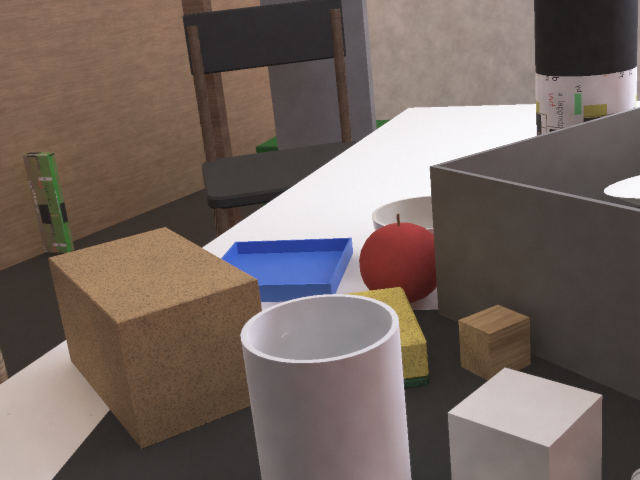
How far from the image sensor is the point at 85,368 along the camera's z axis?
593mm

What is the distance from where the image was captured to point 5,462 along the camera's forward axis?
1.675ft

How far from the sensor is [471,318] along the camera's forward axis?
553 mm

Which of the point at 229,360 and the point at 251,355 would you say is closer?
the point at 251,355

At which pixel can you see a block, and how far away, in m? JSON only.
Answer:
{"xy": [494, 341], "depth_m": 0.532}

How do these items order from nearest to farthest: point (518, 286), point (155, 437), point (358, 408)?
point (358, 408)
point (155, 437)
point (518, 286)

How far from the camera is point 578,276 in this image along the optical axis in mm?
516

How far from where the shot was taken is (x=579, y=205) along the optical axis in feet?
1.64

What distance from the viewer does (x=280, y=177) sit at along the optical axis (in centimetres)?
199.9

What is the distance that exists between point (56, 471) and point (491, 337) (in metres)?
0.28

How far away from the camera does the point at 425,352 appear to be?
536mm

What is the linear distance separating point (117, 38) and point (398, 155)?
2.45 m

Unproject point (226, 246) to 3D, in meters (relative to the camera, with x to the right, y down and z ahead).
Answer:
(-0.098, 0.007, 0.863)

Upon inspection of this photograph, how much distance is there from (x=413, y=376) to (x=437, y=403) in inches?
1.05

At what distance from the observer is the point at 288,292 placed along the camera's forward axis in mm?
703

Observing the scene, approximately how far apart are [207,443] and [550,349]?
9.26 inches

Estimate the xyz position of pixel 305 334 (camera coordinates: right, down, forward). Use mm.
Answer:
(-8, 51, 441)

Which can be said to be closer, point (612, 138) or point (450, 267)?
point (450, 267)

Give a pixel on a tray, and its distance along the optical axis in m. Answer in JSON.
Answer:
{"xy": [293, 266], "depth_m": 0.777}
